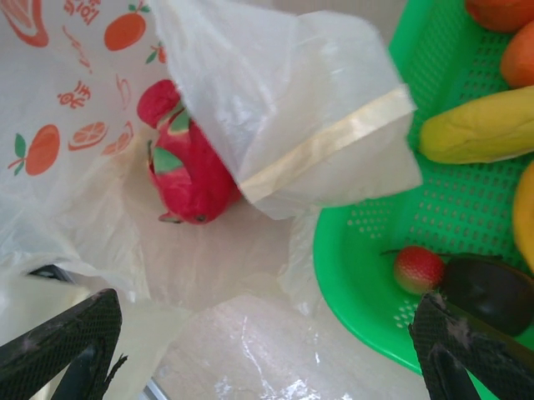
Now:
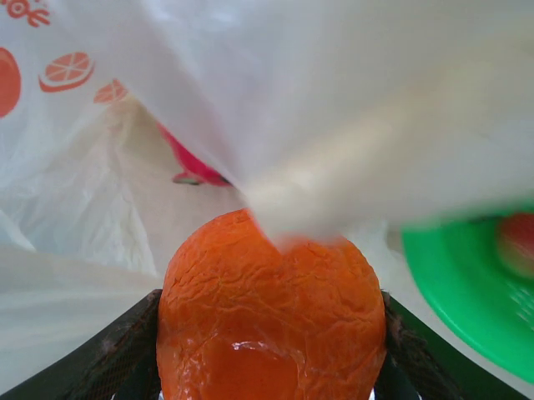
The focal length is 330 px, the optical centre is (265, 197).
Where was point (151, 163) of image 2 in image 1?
[141, 204]
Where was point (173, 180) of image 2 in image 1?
[159, 219]
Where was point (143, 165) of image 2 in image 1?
[134, 205]
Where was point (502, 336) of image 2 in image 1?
[372, 328]
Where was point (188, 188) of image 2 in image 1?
[171, 226]
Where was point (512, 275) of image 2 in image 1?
[405, 294]
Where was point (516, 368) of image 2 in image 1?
[378, 349]
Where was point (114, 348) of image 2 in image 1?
on the gripper
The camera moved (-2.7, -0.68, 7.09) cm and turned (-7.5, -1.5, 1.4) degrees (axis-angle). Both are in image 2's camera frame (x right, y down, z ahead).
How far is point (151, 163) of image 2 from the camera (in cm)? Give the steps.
In image 1: (141, 204)
Lens distortion: small
With the camera's turn undone = (141, 204) rotated by (7.5, 1.5, -1.4) degrees = (150, 164)
Shift in x = 150 - 151 = -1 px, too small to triangulate
Estimated depth: about 37.6 cm
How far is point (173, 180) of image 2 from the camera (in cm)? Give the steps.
In image 1: (159, 219)
Lens distortion: small
With the camera's turn undone = (159, 219) rotated by (7.5, 1.5, -1.4) degrees = (169, 178)
Shift in x = 169 - 173 = -4 px, too small to triangulate
Estimated depth: about 35.7 cm
